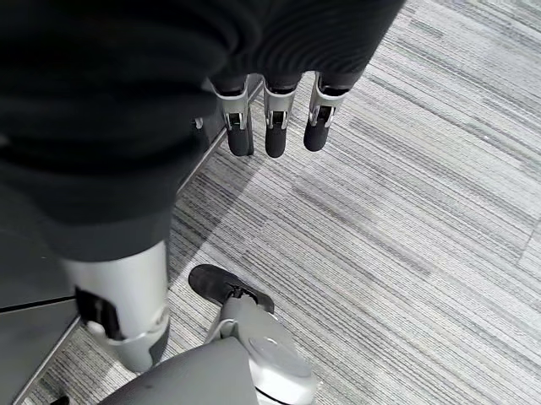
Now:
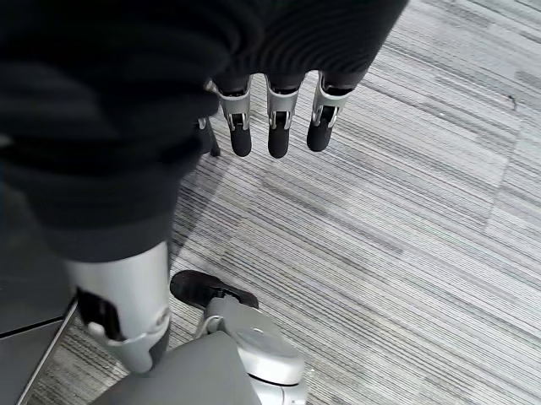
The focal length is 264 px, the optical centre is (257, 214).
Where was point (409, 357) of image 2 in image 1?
[424, 383]
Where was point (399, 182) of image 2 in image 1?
[434, 202]
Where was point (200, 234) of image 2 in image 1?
[224, 230]
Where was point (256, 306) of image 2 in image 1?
[272, 310]
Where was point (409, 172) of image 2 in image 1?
[446, 193]
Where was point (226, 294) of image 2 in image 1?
[244, 294]
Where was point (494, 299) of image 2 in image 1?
[521, 336]
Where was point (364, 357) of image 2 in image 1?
[377, 377]
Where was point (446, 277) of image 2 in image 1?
[473, 306]
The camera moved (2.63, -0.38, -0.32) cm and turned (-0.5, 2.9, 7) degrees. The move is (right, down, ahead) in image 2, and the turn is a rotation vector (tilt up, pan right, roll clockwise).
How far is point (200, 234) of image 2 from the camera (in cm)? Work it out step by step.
In image 1: (224, 230)
Lens distortion: small
With the camera's turn undone = (224, 230) rotated by (0.5, -2.9, -7) degrees = (212, 233)
Parallax in x = 212 − 200 = 12 px
Pixels from centre = 212 − 257 = -45 px
Depth = (focal length × move right − pixels from centre × move ahead) ÷ parallax = (264 × 2.63 − (-45) × (-0.32)) ÷ 12 = (694.32 − 14.4) ÷ 12 = 679.92 ÷ 12 = 56.7 cm
